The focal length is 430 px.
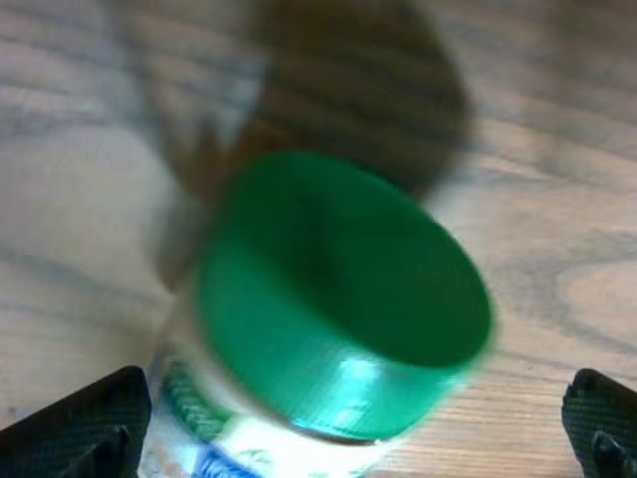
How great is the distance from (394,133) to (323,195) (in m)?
0.03

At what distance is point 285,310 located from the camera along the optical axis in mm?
88

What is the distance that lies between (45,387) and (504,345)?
0.609ft

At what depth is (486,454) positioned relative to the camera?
22.3 centimetres

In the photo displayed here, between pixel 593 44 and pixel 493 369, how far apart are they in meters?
0.13

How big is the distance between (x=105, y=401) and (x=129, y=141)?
65mm

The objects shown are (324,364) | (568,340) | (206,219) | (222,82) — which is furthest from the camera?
(568,340)

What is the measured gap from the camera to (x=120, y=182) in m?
0.12

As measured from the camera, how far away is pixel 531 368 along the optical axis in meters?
0.18

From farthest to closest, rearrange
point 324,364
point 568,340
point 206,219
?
point 568,340 > point 206,219 > point 324,364

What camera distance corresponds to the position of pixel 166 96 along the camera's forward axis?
0.358ft

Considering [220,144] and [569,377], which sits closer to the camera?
[220,144]

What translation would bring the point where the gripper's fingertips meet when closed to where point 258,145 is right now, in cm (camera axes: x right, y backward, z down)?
(-2.3, -2.2, -5.9)

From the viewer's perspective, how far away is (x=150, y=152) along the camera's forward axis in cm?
11.8

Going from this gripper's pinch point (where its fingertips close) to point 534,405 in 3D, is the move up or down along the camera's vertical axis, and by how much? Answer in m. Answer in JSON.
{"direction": "down", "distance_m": 0.045}

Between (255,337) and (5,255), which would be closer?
(255,337)

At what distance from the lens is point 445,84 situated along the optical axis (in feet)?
0.35

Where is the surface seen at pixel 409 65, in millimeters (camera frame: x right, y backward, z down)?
(22, -104, -42)

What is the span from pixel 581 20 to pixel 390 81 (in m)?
0.05

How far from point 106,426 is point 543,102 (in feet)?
0.41

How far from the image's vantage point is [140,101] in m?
0.11

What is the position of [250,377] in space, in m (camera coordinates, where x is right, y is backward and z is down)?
(-0.014, -0.090, 0.029)

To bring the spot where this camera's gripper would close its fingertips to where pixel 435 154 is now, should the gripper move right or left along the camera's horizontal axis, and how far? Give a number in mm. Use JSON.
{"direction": "right", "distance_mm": 26}

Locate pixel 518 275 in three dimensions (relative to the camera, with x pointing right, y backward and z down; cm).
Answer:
(7.0, -14.6, 1.3)

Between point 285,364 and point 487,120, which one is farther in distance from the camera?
point 487,120

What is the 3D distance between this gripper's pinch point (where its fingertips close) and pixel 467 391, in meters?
0.12

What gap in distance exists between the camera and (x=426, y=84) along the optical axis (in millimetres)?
106
